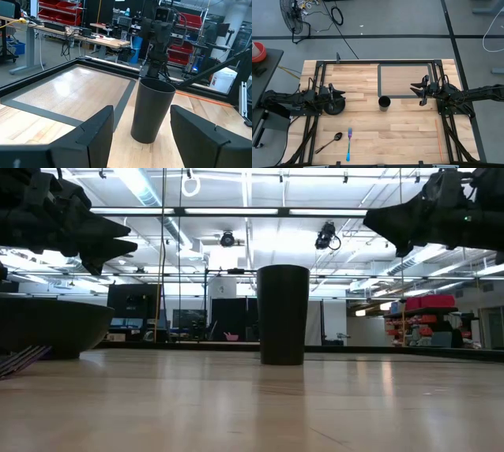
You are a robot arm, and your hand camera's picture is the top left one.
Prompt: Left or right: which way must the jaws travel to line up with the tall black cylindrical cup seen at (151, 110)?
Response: right

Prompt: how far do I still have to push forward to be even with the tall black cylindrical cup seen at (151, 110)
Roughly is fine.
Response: approx. 0.19 meters

